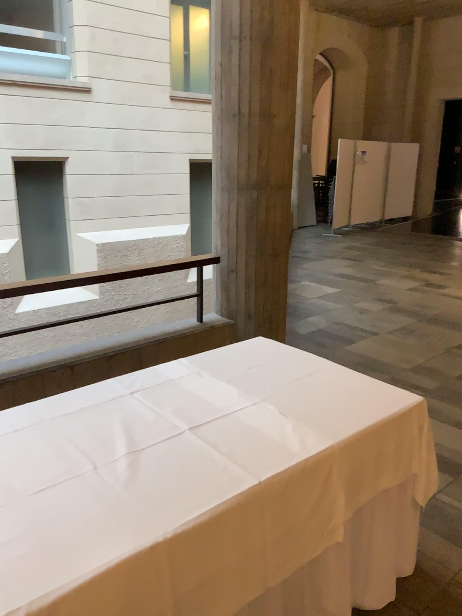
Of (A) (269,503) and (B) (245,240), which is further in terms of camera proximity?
(B) (245,240)

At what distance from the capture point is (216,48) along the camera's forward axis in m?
3.03

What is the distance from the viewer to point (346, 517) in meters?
1.65

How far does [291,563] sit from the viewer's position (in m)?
1.45

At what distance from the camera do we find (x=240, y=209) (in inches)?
130

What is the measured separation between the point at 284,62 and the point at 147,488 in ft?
8.90

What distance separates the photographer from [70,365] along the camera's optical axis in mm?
2836

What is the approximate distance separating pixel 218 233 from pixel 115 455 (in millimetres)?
2125

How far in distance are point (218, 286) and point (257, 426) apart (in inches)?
75.8

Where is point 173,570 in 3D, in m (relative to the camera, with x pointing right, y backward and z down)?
(-0.13, -1.17, 0.62)

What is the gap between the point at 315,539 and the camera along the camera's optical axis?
152cm

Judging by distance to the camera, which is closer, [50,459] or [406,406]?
[50,459]

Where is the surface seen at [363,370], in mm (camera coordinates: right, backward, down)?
(1010, -3885, 526)

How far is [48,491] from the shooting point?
1.30m

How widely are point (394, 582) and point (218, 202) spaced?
2.29 m

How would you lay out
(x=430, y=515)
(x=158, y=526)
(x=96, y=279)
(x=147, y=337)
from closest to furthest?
1. (x=158, y=526)
2. (x=430, y=515)
3. (x=96, y=279)
4. (x=147, y=337)

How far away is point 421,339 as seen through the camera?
14.7 ft

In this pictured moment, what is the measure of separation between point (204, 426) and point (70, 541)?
0.58 m

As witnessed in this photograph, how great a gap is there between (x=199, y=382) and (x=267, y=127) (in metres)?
1.87

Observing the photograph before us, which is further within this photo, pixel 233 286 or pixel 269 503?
pixel 233 286

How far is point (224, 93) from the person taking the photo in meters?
3.09

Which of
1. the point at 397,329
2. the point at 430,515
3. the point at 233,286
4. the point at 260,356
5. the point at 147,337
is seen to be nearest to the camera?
the point at 260,356

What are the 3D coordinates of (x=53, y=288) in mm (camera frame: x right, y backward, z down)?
(-945, -2734, -67)
